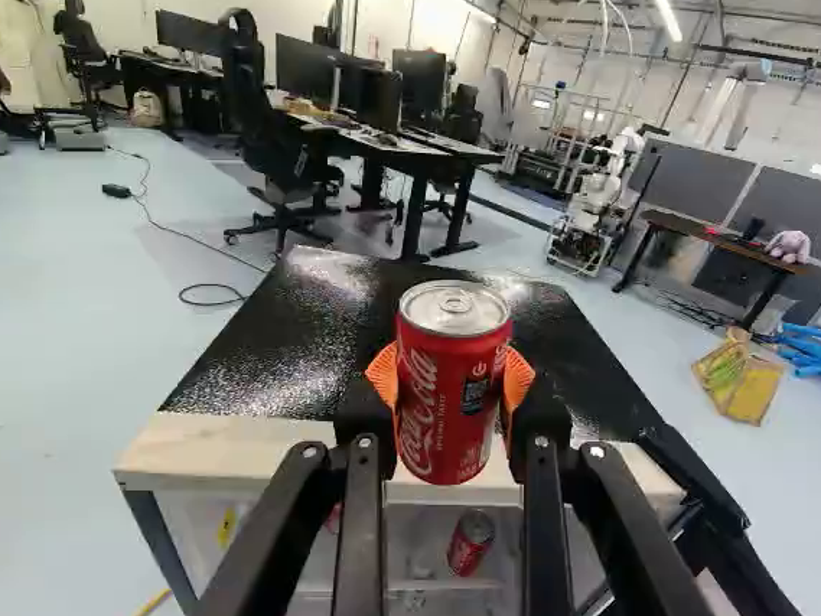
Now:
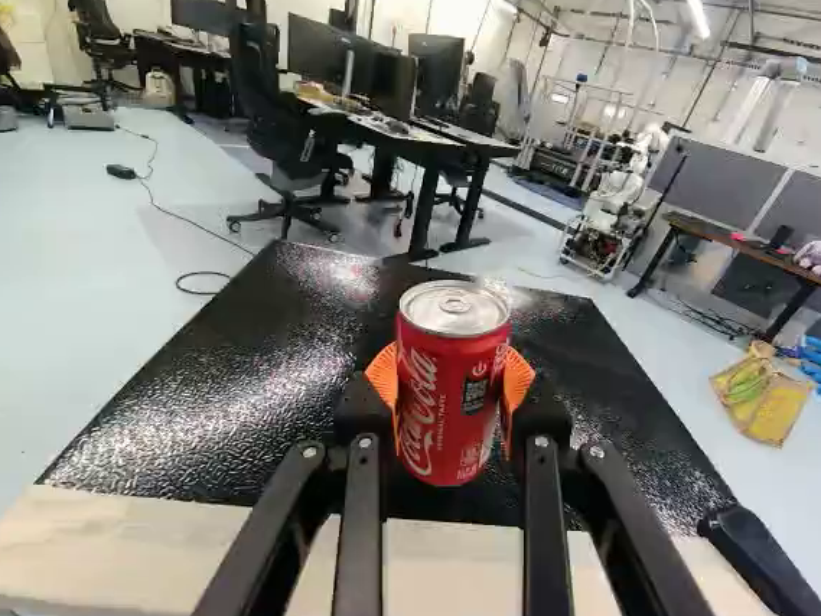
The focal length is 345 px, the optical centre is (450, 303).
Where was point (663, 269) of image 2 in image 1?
[644, 264]
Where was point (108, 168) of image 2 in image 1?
[104, 187]
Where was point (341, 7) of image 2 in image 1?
[324, 24]
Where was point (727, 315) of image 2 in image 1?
[707, 305]
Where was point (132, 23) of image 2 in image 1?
[117, 44]
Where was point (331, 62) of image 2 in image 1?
[319, 79]
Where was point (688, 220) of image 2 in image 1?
[666, 216]
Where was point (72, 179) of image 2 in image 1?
[69, 200]
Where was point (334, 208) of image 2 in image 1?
[326, 218]
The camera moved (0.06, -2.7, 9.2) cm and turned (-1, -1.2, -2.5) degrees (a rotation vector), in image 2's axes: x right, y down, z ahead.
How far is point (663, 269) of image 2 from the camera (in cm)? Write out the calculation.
Same point in image 1: (644, 264)
Lens distortion: small
Without the rotation = (644, 264) rotated by (1, 1.2, 2.5) degrees = (656, 266)
Shift in x = 656 - 663 = -7 px, too small to triangulate
Depth ≈ 303.9 cm
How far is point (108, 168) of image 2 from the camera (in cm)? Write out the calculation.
Same point in image 1: (104, 187)
Lens distortion: too large to triangulate
Depth ≈ 229.3 cm
